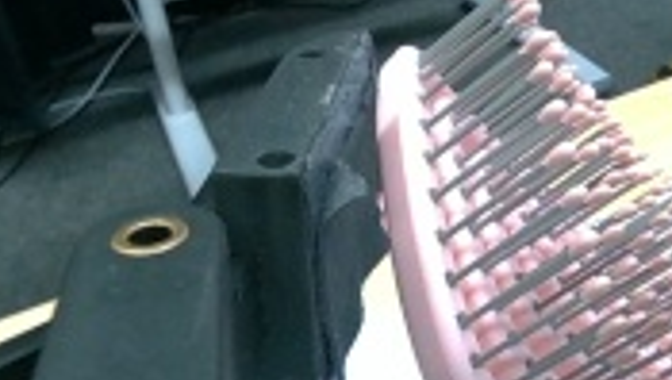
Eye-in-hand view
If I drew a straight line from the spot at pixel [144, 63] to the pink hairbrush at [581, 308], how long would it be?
About 204cm
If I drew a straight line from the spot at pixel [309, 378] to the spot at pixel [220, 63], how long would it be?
About 187cm
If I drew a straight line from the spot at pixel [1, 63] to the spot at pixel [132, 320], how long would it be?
About 157cm
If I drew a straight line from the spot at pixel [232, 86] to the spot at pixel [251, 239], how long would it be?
About 178cm
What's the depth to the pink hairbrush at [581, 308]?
About 9cm
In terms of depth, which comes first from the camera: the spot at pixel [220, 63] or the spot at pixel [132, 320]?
The spot at pixel [132, 320]
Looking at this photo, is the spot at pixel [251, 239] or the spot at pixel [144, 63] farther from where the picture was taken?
The spot at pixel [144, 63]
